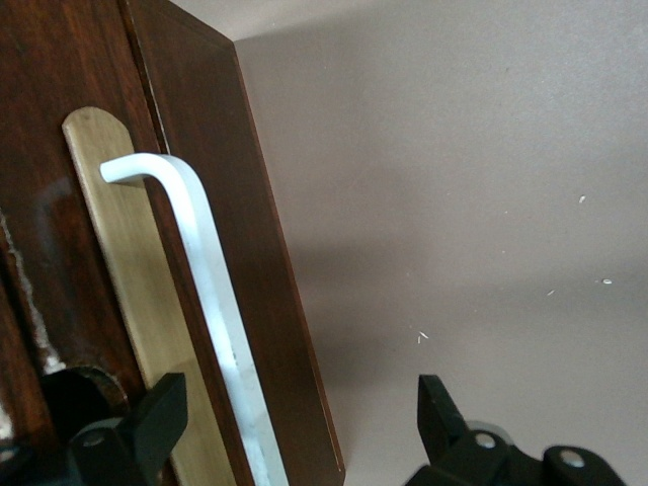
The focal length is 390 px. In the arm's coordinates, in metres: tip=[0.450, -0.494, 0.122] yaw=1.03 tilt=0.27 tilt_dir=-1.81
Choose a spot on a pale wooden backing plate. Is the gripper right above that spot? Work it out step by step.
Pale wooden backing plate: pixel (97, 139)
Spot straight below the gripper: (360, 300)
Offset right in the picture: about -0.066 m
Offset up in the picture: about 0.105 m
Picture right, in the arm's axes = (cos(yaw), sin(yaw)) = (cos(1.03), sin(1.03)) = (0.515, 0.857)
Picture up, in the arm's axes = (-sin(yaw), cos(yaw)) = (-0.857, 0.515)
Move = offset right * picture right + offset up * picture up = -0.066 * (0.515, 0.857) + 0.105 * (-0.857, 0.515) = (-0.124, -0.002) m
Goal = tip + move = (0.450, -0.494) + (-0.124, -0.002) = (0.326, -0.496) m
Distance to move = sqrt((-0.124)^2 + (-0.002)^2) = 0.124 m
Lined up (within 0.02 m)? 0.124 >= 0.02, so no
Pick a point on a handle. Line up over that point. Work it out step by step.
Handle: pixel (178, 179)
Spot straight below the gripper: (360, 300)
Offset right in the picture: about -0.034 m
Offset up in the picture: about 0.089 m
Picture right, in the arm's axes = (cos(yaw), sin(yaw)) = (cos(1.03), sin(1.03)) = (0.515, 0.857)
Picture up, in the arm's axes = (-sin(yaw), cos(yaw)) = (-0.857, 0.515)
Move = offset right * picture right + offset up * picture up = -0.034 * (0.515, 0.857) + 0.089 * (-0.857, 0.515) = (-0.094, 0.017) m
Goal = tip + move = (0.450, -0.494) + (-0.094, 0.017) = (0.356, -0.477) m
Distance to move = sqrt((-0.094)^2 + 0.017^2) = 0.096 m
Lined up before the move (within 0.02 m)? 0.096 >= 0.02, so no
